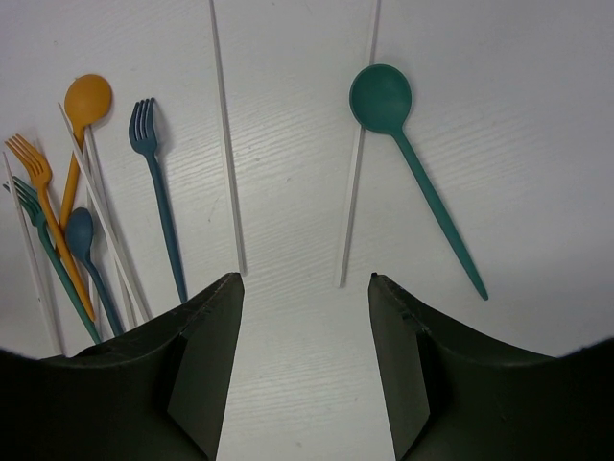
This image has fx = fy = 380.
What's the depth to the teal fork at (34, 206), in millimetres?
346 mm
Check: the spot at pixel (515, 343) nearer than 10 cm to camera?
no
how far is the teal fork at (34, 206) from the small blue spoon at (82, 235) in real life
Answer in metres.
0.069 m
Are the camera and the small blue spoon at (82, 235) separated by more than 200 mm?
yes
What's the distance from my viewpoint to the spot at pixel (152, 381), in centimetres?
6.5 cm
